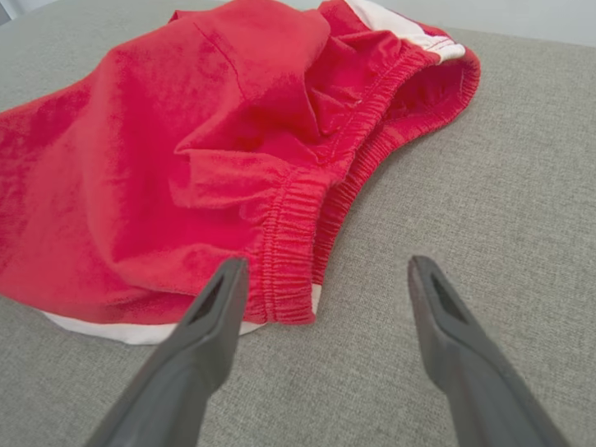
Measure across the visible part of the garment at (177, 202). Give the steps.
Actual size ≈ 25.0 cm
Opposite edges: (4, 296), (465, 47)
Size in the image = √((465 − 4)² + (296 − 47)²) = 524 px
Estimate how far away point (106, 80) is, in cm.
17.9
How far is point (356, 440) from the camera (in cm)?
13.9
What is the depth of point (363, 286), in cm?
17.2
